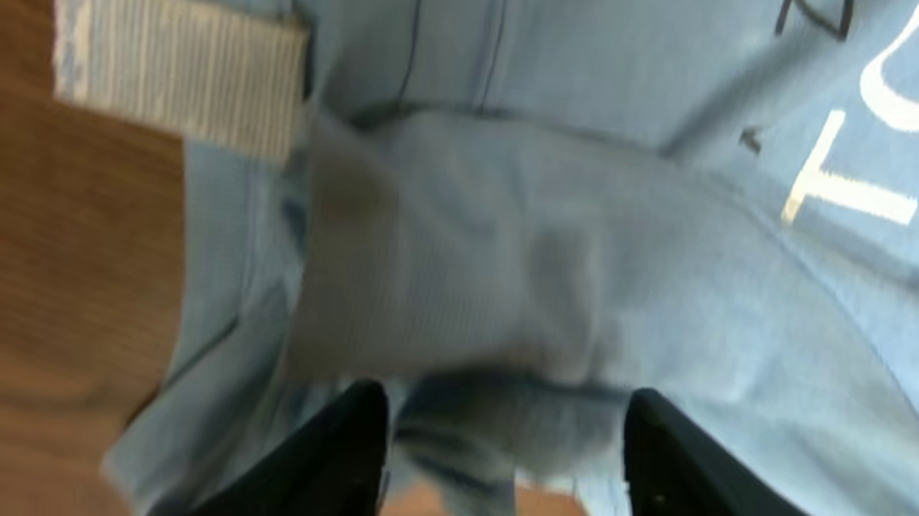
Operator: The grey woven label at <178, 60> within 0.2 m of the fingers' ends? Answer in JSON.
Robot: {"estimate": true}
